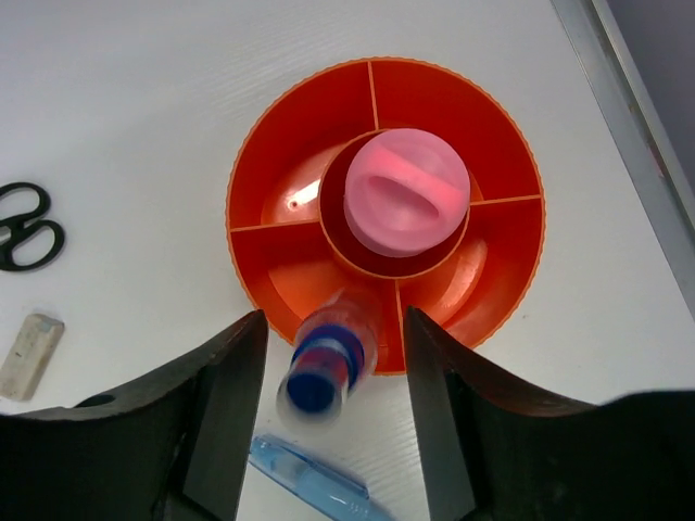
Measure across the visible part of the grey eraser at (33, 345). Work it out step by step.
Actual size ≈ 5.6 cm
Opposite edges: (9, 398), (47, 317)
Size in the image = √((47 - 9)² + (398 - 317)²) = 89 px
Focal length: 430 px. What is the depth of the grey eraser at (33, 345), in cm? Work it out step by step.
Depth = focal length × actual size / size in the image = 430 × 5.6 / 89 = 27.1 cm
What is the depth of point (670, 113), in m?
0.306
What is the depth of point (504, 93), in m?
0.295
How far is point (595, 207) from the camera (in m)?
0.293
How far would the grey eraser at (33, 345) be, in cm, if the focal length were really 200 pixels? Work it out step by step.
Depth = focal length × actual size / size in the image = 200 × 5.6 / 89 = 12.6 cm
